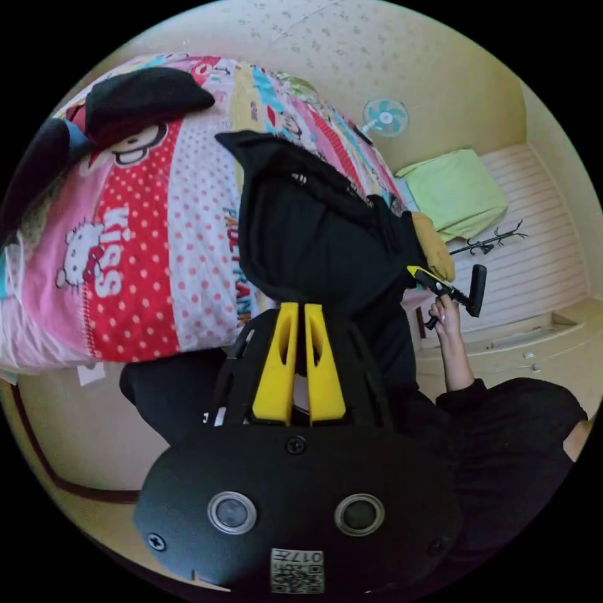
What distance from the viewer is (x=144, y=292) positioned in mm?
148

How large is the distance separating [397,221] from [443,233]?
1725mm

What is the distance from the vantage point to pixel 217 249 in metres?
0.21

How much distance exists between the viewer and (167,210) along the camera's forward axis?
6.65 inches

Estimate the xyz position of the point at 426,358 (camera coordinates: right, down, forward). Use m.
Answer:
(1.331, 0.552, 1.615)

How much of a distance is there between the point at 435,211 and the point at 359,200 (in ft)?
6.05

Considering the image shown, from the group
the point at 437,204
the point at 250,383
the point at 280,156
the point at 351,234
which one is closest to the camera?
the point at 250,383

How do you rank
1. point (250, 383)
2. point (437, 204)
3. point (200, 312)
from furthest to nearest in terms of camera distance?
point (437, 204) → point (200, 312) → point (250, 383)

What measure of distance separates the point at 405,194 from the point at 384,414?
2422mm

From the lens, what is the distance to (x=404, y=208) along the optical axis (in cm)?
84.4

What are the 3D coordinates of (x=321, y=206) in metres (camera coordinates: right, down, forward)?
(0.040, -0.231, 0.369)

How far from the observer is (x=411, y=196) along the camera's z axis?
63.91 inches

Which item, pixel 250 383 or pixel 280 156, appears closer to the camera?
pixel 250 383

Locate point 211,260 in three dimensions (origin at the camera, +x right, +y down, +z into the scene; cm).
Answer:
(-11.7, -6.0, 20.3)

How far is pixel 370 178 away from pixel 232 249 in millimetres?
865

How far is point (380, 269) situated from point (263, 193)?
1.171 feet

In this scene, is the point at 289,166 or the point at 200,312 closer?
the point at 200,312

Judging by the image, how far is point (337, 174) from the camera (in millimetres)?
397

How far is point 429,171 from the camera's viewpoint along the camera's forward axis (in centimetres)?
140.1

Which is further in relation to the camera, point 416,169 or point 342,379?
point 416,169

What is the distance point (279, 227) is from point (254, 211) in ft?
0.17

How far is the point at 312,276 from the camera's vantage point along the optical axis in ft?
1.01

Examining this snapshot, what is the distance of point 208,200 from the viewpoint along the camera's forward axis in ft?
0.69
